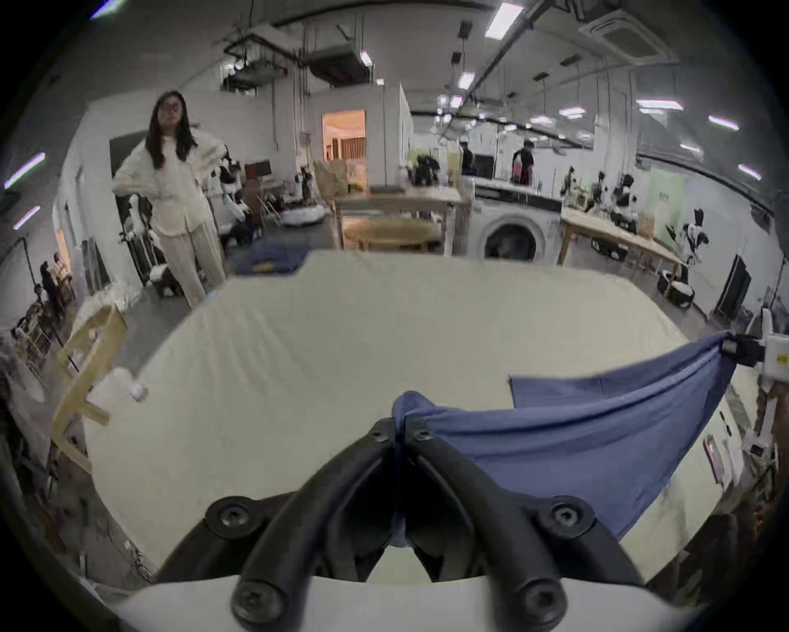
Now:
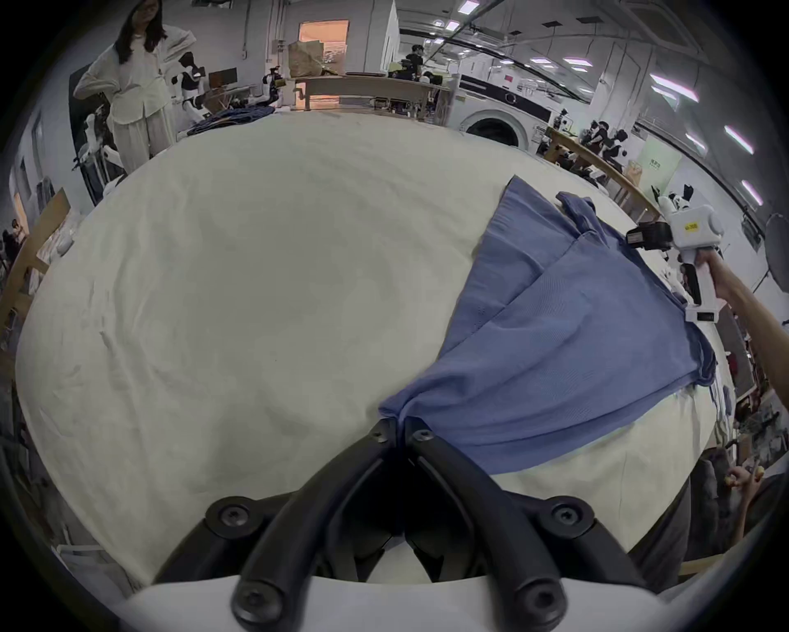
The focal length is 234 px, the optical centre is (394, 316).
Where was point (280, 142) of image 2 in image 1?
[327, 334]
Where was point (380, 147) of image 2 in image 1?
[411, 344]
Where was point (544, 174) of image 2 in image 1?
[559, 307]
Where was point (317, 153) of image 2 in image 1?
[360, 364]
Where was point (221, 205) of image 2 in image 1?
[300, 435]
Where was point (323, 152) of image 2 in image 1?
[366, 363]
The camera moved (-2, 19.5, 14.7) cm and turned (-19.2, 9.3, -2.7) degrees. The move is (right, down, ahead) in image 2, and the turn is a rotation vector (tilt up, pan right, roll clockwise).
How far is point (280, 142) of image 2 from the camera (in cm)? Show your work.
In image 1: (327, 334)
Lens distortion: too large to triangulate
Depth by eye ≈ 33.2 cm
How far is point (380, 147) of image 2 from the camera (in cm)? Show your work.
In image 1: (411, 344)
Lens distortion: too large to triangulate
Depth by eye ≈ 35.1 cm
